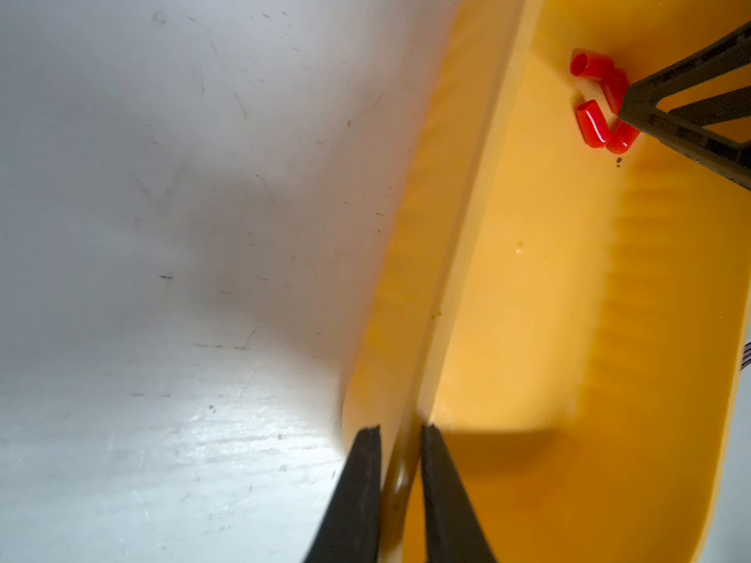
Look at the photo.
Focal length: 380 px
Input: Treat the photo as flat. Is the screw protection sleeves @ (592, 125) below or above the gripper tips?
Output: Above.
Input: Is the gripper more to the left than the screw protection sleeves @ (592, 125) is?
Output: Yes.
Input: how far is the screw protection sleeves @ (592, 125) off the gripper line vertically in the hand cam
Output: Up: 0.047 m.
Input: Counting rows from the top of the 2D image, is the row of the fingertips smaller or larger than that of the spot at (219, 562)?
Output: Smaller.
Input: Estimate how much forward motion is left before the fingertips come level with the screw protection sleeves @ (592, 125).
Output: 0.128 m.
